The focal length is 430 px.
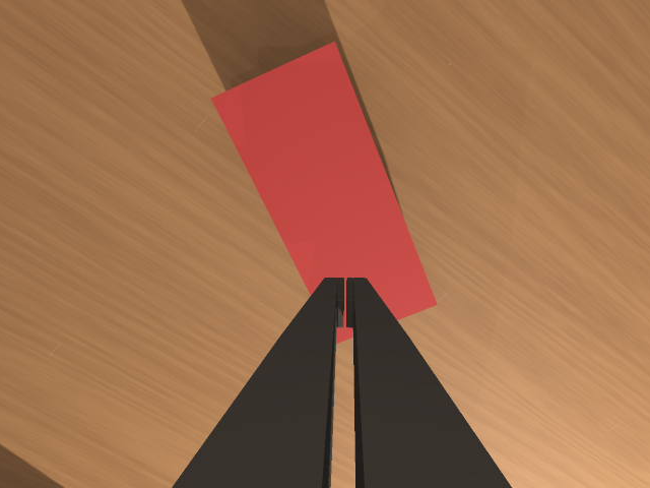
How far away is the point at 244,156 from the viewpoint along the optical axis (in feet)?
0.653

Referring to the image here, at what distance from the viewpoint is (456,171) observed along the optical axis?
9.52 inches

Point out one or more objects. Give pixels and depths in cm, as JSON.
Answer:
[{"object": "block", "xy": [325, 180], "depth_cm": 20.3}]

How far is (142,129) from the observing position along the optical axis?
0.235 m

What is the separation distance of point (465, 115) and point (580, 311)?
5.91 inches

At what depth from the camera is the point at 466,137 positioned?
23.5 cm

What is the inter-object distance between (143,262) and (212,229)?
4.7 cm

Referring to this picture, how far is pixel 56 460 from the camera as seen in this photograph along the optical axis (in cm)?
31.4

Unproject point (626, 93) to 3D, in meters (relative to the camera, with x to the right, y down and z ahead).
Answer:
(0.163, -0.082, 0.226)

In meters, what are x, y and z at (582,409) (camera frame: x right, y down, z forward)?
(0.184, 0.117, 0.300)

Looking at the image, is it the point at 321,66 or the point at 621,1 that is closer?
the point at 321,66

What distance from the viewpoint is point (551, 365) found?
28.7cm

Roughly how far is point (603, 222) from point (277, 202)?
195 mm

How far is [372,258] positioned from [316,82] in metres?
0.087

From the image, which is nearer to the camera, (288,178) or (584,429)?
(288,178)

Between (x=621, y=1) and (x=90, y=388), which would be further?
(x=90, y=388)

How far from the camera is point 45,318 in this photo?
27.5 cm

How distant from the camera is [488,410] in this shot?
0.300 meters
